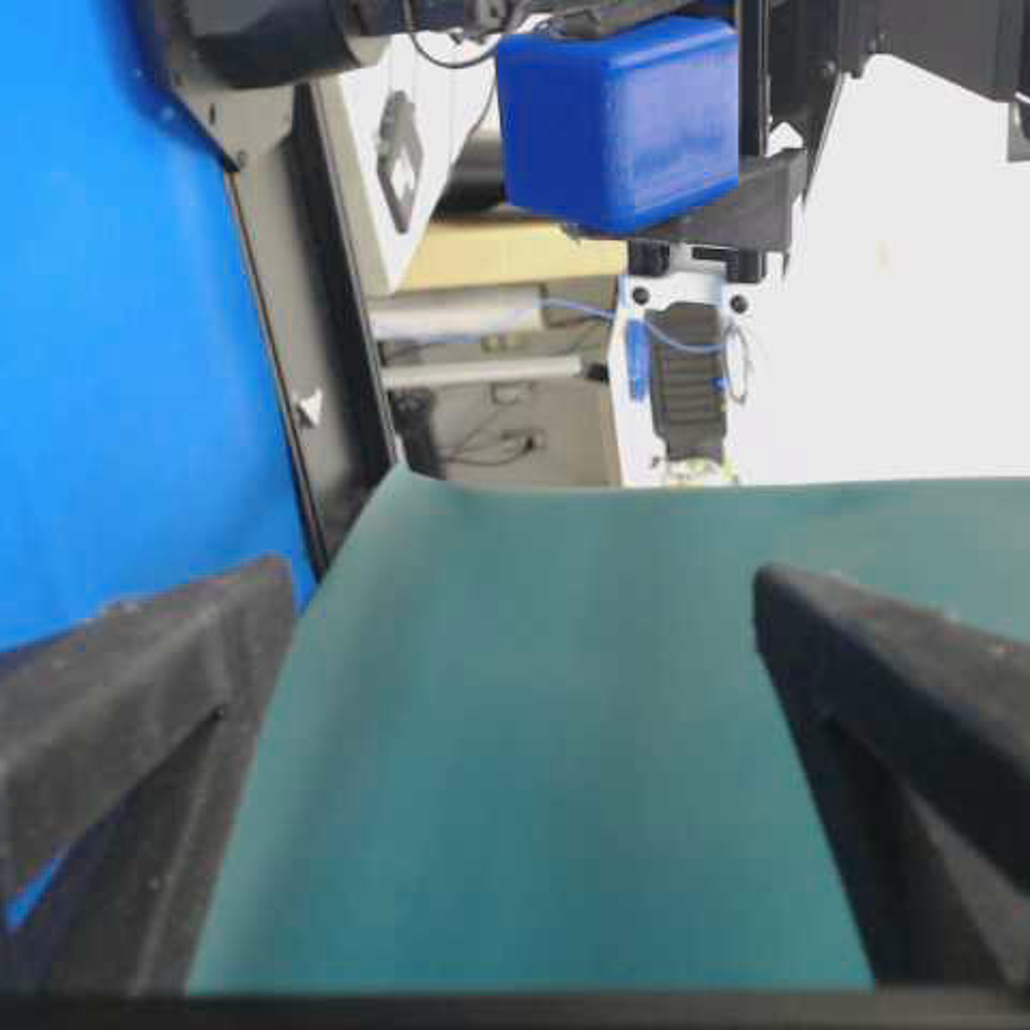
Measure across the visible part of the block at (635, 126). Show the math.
Actual span ~ 5.3 cm
Endpoints: (503, 137), (736, 119)
Span in pixels = sqrt((736 - 503)**2 + (137 - 119)**2) = 234 px
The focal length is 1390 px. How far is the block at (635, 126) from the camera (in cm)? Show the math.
Distance from the camera = focal length * actual span / span in pixels = 1390 * 5.3 / 234 = 31.5 cm
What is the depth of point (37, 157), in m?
0.583
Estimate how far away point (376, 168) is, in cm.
122.7
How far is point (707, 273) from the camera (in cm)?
41.5
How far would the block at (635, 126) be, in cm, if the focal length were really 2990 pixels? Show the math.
Distance from the camera = focal length * actual span / span in pixels = 2990 * 5.3 / 234 = 67.7 cm
